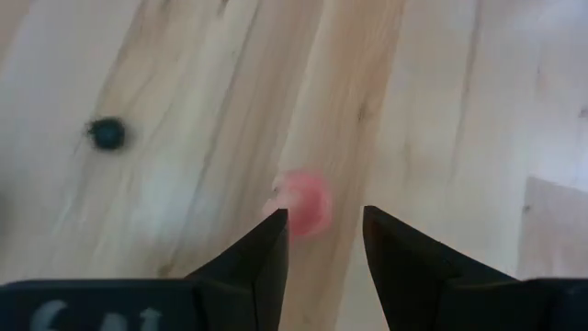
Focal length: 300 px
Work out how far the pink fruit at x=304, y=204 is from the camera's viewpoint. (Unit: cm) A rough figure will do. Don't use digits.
fourteen centimetres
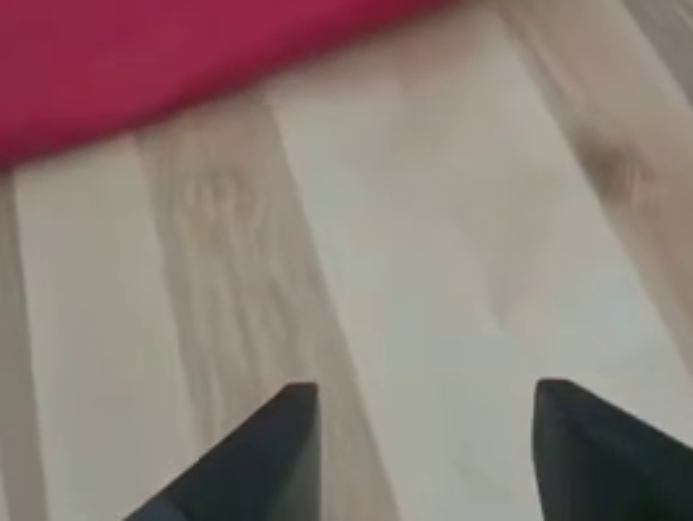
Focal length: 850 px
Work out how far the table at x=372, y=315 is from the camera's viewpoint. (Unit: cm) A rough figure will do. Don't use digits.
twenty-five centimetres
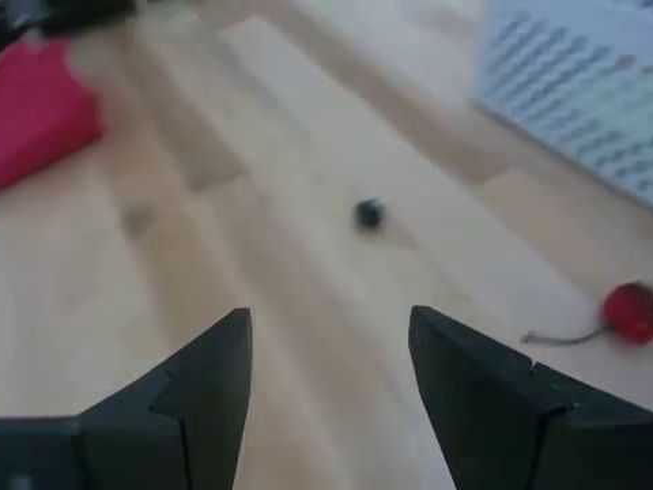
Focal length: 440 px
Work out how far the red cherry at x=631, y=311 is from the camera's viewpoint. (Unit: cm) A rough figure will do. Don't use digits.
eighteen centimetres
